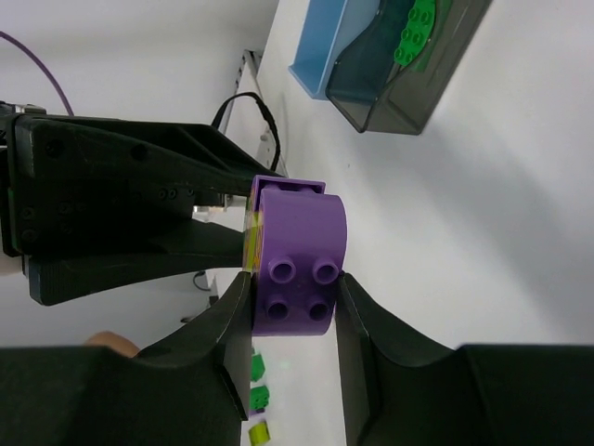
Input: I'm curious how wide the curved purple brick at (303, 220) is. No need to be exact. Spell it out.
Output: Three centimetres.
Input: Quick one: depth of the curved purple brick at (303, 220)? No need to be exact. Spell it out.
Output: Thirteen centimetres.
